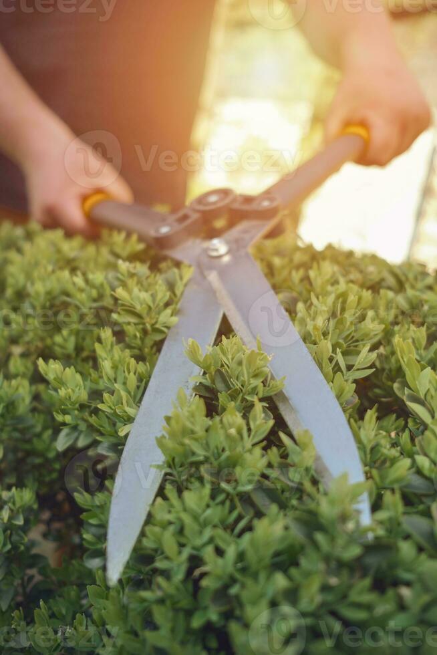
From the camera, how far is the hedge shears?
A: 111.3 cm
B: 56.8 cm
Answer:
B
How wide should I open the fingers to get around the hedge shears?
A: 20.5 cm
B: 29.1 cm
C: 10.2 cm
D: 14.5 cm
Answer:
A
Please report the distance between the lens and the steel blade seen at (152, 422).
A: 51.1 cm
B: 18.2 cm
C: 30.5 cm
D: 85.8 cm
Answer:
A
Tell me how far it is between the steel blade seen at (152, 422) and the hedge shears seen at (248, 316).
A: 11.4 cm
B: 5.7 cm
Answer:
A
